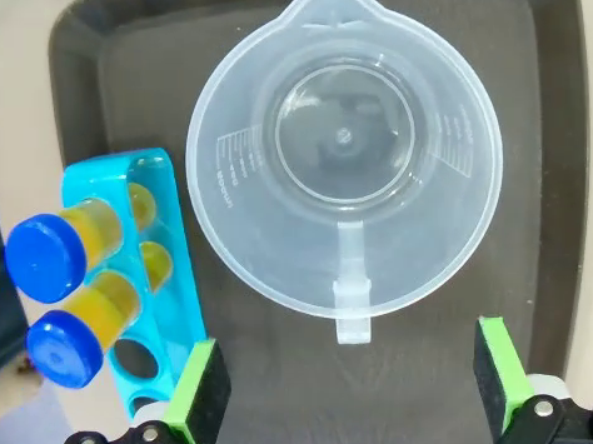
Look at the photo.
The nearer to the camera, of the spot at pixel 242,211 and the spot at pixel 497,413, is the spot at pixel 497,413.
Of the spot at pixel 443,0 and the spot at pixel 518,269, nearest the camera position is the spot at pixel 443,0.
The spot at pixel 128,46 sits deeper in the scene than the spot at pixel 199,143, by 0.11 m.
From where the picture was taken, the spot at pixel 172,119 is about 0.25 m away.
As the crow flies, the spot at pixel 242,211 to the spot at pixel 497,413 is 0.11 m.
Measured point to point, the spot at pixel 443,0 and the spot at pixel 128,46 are 0.18 m apart.
